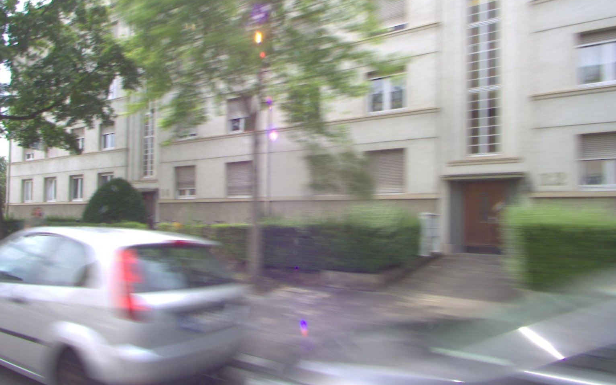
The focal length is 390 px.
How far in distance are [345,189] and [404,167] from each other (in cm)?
242

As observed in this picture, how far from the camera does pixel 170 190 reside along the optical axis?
2088cm

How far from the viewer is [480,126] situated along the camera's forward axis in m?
16.7

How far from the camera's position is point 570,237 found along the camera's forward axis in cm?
645

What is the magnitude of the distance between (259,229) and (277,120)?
1031 centimetres

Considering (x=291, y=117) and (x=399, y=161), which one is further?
(x=399, y=161)

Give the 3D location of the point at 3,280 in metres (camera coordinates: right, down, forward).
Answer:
(-2.76, 0.76, 3.38)

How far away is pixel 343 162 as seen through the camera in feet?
53.3

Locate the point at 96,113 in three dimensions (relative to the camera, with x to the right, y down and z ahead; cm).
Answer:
(-859, -311, 1562)

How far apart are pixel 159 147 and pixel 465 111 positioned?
1568 centimetres

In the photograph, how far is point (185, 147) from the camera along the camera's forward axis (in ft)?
67.4

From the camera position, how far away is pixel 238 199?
18580mm

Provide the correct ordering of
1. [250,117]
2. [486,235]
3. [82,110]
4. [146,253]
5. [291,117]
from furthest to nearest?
1. [82,110]
2. [486,235]
3. [250,117]
4. [291,117]
5. [146,253]

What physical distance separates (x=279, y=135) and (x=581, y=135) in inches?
431

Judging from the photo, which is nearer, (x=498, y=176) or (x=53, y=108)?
(x=498, y=176)

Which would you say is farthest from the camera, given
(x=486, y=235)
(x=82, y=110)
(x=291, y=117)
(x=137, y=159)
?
(x=137, y=159)

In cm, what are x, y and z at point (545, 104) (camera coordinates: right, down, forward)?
(747, -268, 1307)

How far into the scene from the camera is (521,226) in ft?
22.1

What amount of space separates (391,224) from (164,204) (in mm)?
15799

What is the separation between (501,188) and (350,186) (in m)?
5.35

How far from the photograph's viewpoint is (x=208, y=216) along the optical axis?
19.5m

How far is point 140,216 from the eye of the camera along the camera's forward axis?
15762 mm

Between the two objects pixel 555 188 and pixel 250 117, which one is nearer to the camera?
pixel 250 117
